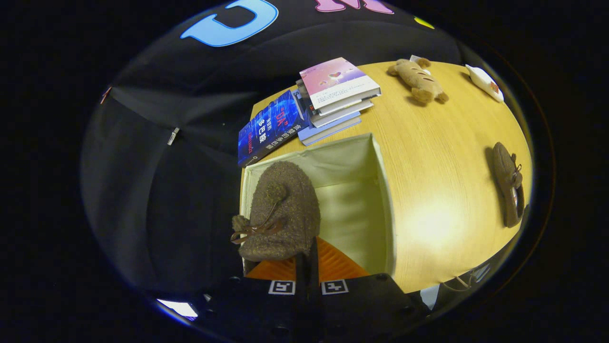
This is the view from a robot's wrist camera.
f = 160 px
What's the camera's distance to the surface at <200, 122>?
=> It's roughly 66.4cm from the lens.
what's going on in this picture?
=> a gripper holds a fuzzy brown slipper over an open pale box on a wooden table, with books, a plush toy and another brown shoe nearby.
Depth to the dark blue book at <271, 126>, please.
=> Approximately 42.3cm.
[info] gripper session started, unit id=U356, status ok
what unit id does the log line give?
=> U356
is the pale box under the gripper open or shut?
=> open at the top
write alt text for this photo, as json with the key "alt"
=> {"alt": "fisheye view of a gripper holding a brown slipper above a pale open box on a wooden table with books and a plush toy"}
